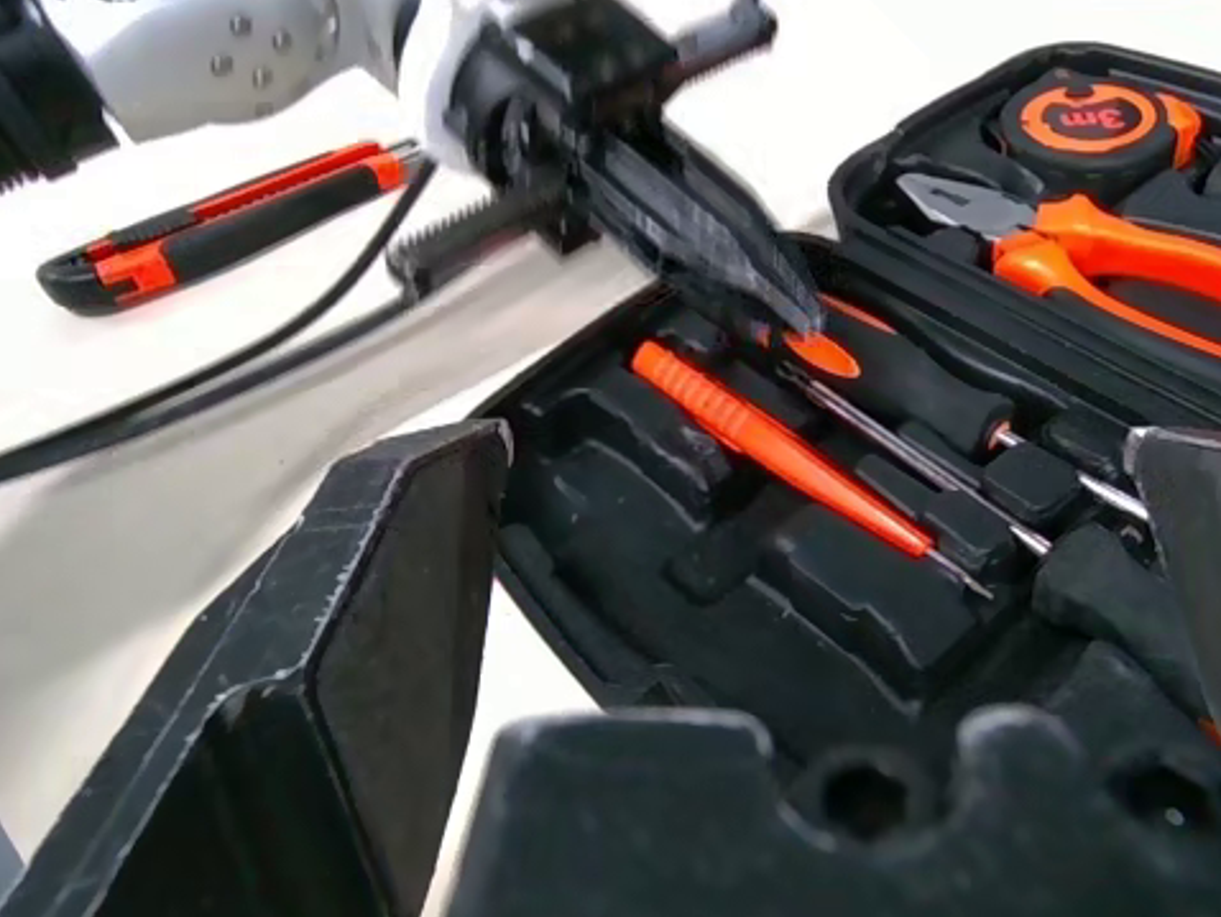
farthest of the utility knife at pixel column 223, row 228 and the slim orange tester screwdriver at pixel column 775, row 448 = the utility knife
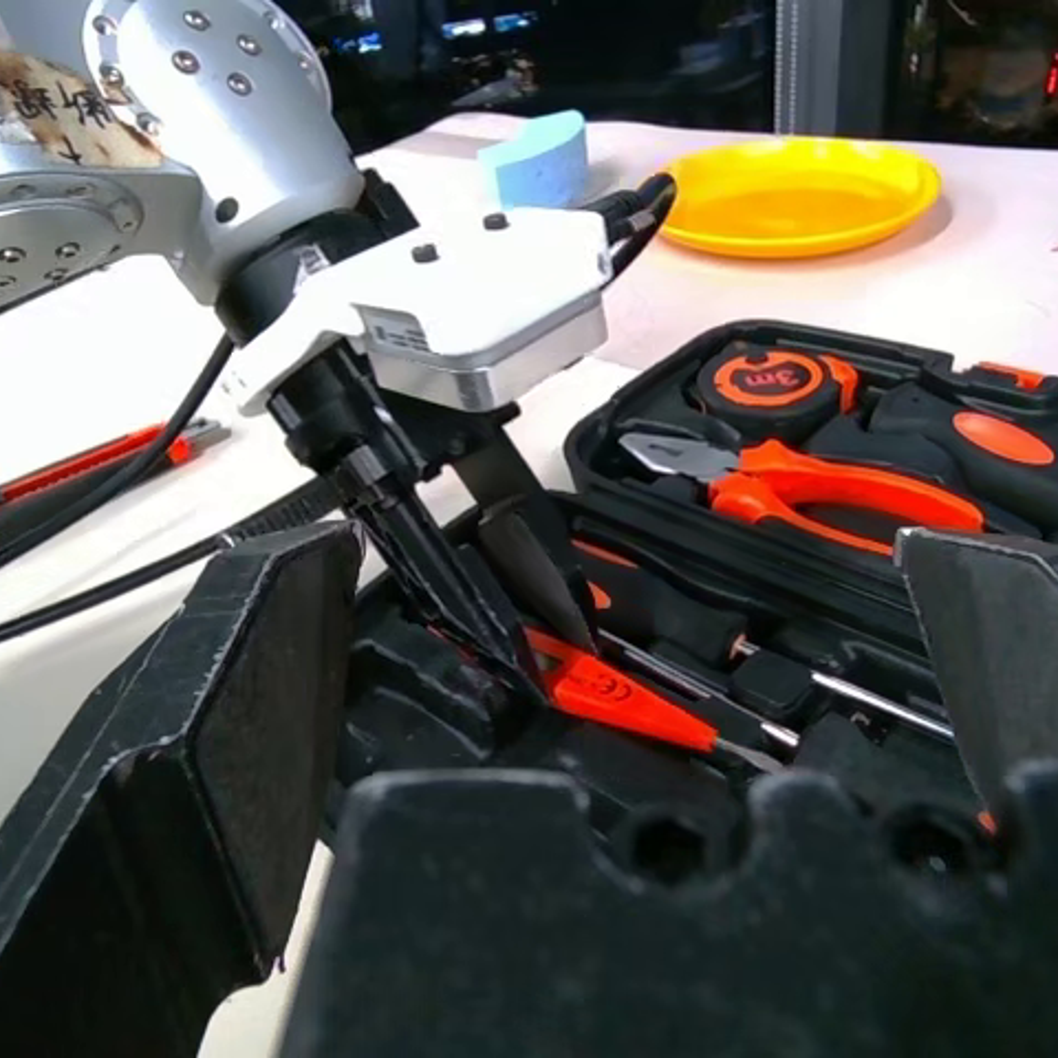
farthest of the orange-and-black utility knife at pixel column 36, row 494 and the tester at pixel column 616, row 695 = the orange-and-black utility knife
